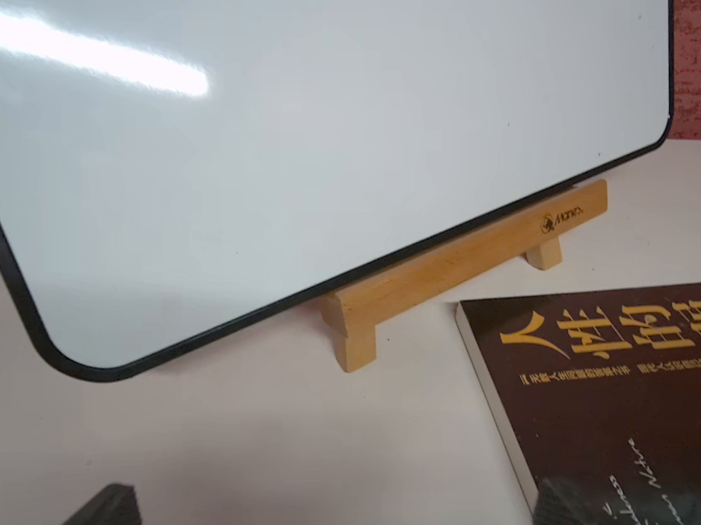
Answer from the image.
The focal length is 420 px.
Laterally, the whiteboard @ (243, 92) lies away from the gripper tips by 37 mm left.
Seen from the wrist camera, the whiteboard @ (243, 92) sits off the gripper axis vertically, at 69 mm up.
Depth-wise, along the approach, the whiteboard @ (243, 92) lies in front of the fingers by 117 mm.
